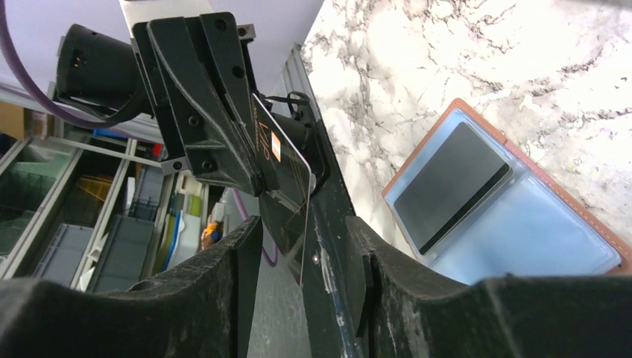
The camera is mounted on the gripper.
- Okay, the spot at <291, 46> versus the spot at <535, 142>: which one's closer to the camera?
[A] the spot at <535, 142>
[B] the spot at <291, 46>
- A
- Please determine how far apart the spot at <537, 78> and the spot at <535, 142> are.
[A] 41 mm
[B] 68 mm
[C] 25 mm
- A
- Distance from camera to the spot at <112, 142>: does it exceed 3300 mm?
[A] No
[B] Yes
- A
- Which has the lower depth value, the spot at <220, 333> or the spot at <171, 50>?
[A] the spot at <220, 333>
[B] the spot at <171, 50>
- A
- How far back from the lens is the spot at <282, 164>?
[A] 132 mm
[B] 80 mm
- A
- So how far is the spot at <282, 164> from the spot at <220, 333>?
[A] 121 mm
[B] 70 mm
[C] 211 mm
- B
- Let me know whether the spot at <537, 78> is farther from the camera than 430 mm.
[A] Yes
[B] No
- B
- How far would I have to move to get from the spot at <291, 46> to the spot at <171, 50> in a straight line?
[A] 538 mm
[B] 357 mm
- A
